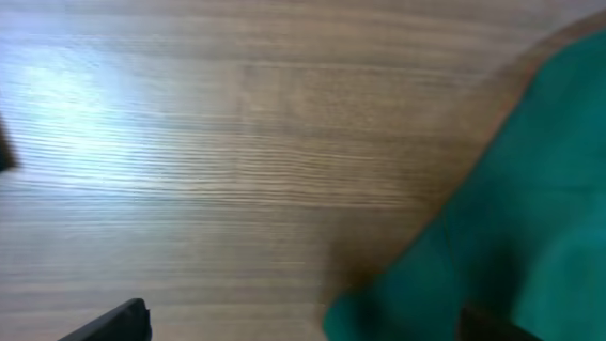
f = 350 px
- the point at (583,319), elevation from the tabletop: 2.9 cm
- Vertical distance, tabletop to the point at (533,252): 2.6 cm
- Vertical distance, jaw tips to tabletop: 17.5 cm
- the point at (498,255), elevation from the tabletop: 1.9 cm
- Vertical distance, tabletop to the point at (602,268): 2.5 cm
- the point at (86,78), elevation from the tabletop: 0.0 cm
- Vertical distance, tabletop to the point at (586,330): 3.0 cm
